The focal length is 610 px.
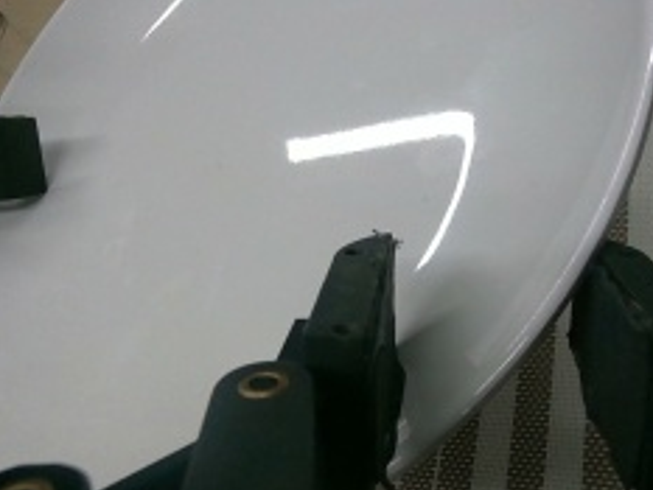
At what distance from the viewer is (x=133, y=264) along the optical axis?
6.99 inches

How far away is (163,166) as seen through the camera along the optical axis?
190mm

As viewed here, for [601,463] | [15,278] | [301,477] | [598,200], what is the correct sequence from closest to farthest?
1. [301,477]
2. [598,200]
3. [601,463]
4. [15,278]

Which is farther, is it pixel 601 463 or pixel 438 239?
pixel 601 463

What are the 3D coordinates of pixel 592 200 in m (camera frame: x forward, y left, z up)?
(0.085, -0.040, 0.007)

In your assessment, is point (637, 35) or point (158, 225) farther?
point (158, 225)

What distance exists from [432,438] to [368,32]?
0.397 feet

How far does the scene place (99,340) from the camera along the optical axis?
16.5 cm

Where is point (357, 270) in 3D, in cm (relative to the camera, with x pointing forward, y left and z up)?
(8.8, -0.5, -0.4)

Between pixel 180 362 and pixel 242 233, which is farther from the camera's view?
pixel 242 233

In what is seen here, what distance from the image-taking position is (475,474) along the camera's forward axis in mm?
184

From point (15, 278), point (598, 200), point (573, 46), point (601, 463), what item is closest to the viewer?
point (598, 200)

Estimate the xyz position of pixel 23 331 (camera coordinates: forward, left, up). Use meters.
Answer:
(0.177, 0.079, -0.023)

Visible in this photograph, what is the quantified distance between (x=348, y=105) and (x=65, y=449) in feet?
0.340

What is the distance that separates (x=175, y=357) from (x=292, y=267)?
33 millimetres

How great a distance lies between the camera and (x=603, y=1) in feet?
0.343

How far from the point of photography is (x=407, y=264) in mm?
120

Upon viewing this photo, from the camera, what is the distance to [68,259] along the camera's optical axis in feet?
0.612

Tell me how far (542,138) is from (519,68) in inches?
0.86

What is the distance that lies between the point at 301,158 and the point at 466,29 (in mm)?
55

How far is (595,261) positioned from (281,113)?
0.372 ft

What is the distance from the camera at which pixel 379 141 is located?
15.2 centimetres

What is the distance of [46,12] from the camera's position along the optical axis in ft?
1.302
